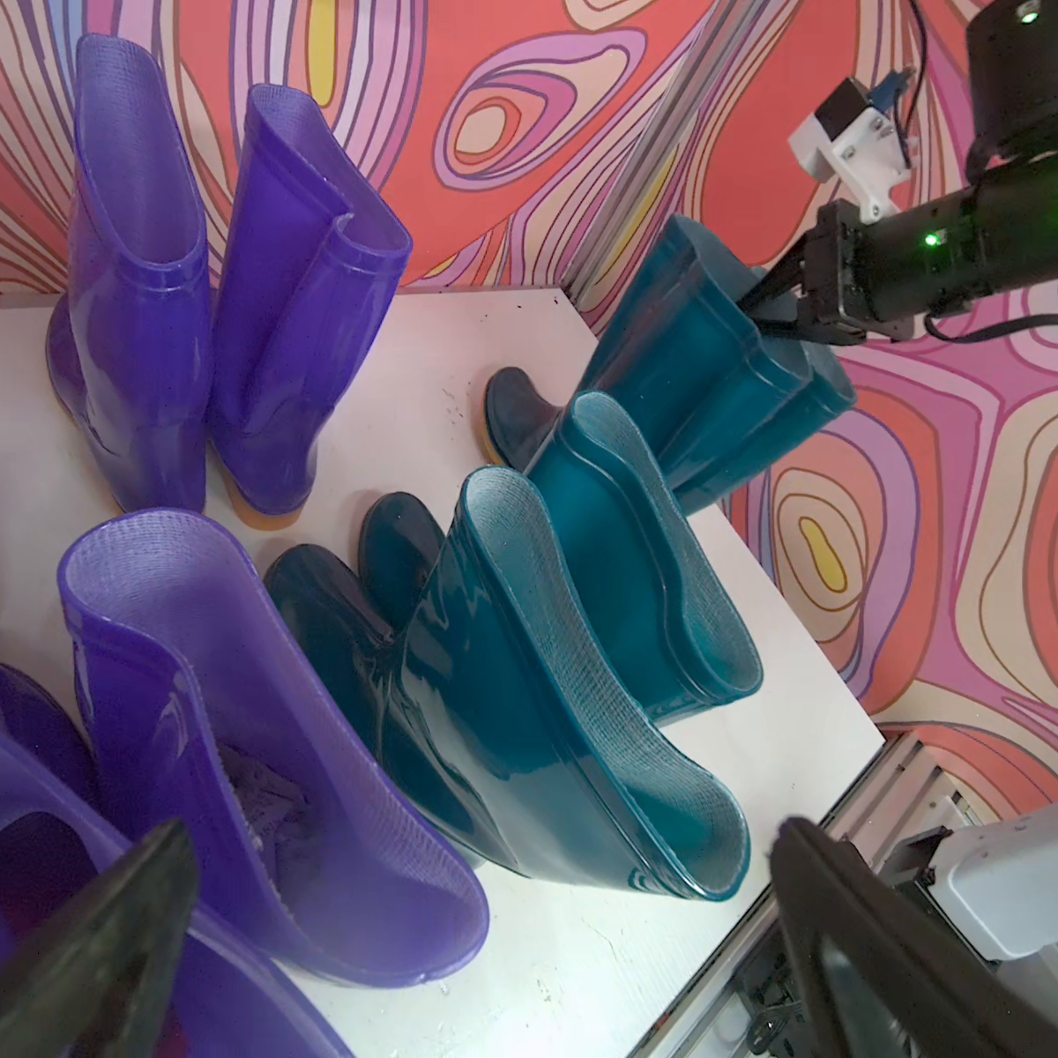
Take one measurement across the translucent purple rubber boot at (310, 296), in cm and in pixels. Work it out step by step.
True size ~ 27.1 cm
Edges: (275, 527), (335, 138)
Size in the image = sqrt((335 - 275)**2 + (527 - 138)**2) = 394 px
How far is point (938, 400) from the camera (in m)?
0.614
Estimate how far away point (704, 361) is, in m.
0.427
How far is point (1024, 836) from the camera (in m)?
0.355
